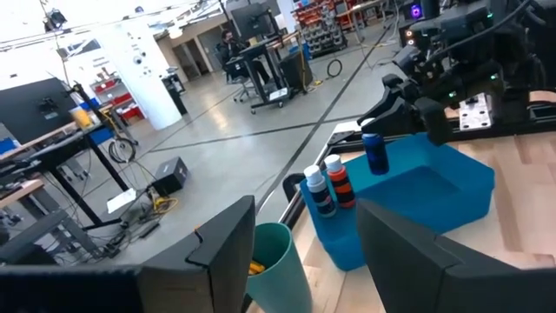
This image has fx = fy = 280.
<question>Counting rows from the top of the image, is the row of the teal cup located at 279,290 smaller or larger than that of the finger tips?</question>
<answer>The row number is larger for the teal cup located at 279,290.</answer>
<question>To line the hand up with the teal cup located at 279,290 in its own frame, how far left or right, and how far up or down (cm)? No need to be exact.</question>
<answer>Move 1 centimeter left and 19 centimeters down.</answer>
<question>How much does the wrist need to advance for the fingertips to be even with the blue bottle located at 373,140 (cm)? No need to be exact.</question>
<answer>Close to 35 centimeters.</answer>
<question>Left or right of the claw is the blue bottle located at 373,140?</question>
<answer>Right, judging by the image.</answer>
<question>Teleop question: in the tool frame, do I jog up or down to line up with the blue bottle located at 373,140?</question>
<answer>Move down.</answer>
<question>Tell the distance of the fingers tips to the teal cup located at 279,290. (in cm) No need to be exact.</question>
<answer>24 centimeters, roughly.</answer>
